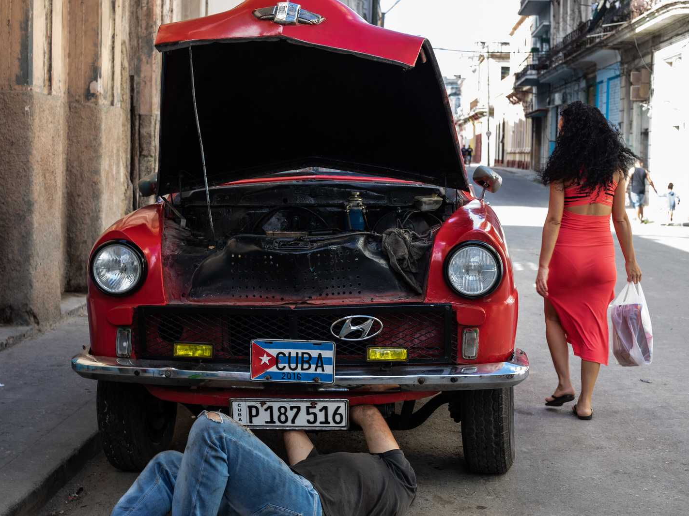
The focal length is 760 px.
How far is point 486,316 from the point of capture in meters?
3.09

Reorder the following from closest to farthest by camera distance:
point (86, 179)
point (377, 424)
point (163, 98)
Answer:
1. point (377, 424)
2. point (163, 98)
3. point (86, 179)

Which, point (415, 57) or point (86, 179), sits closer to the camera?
point (415, 57)

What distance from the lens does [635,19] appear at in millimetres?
20980

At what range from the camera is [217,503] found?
215 centimetres

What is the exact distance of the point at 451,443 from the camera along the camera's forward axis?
155 inches

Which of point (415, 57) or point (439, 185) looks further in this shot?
point (439, 185)

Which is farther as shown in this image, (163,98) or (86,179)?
(86,179)

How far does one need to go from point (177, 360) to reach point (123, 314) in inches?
11.8

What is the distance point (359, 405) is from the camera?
303cm

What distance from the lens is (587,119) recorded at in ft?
14.4

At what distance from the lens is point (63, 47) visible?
6.81 m

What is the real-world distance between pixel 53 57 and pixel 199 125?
294 cm

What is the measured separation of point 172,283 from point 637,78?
22.3 m

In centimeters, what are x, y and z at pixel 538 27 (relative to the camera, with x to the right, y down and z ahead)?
(1043, -1242, 4134)

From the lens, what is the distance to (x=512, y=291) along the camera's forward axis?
3214mm

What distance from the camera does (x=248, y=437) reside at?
7.34 feet

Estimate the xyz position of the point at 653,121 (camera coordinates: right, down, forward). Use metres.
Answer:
(8.70, -3.85, 21.67)

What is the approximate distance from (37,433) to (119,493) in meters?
0.69

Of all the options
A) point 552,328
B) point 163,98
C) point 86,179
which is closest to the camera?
point 163,98

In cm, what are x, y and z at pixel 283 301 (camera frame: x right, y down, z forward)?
(-25, 18, 313)

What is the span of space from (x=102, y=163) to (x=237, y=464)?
5530mm

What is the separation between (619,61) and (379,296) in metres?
24.5
